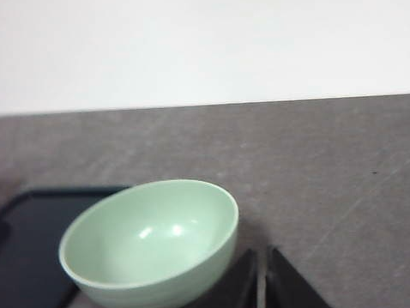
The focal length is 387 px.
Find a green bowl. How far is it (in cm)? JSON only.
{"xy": [149, 244], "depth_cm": 36.6}
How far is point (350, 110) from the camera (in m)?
0.65
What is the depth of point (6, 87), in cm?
76.7
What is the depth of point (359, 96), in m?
0.71
